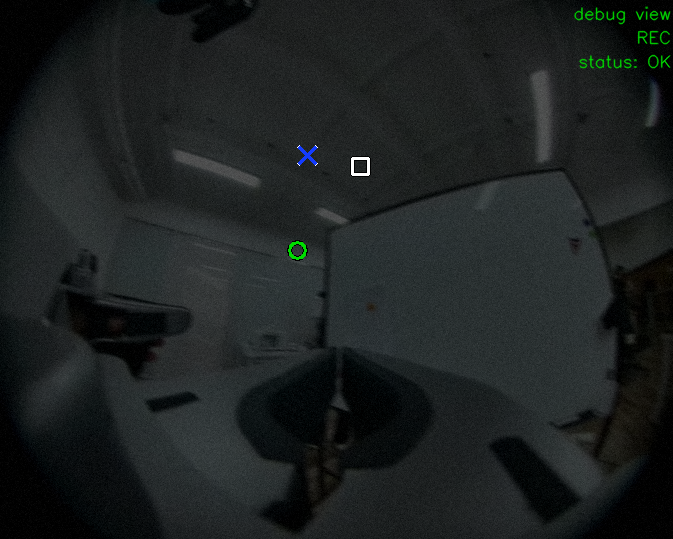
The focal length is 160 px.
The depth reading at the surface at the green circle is 12.4 ft.
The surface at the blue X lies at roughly 8.1 ft from the camera.
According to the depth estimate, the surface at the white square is 8.9 ft from the camera.
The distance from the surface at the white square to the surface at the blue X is 3.3 ft.
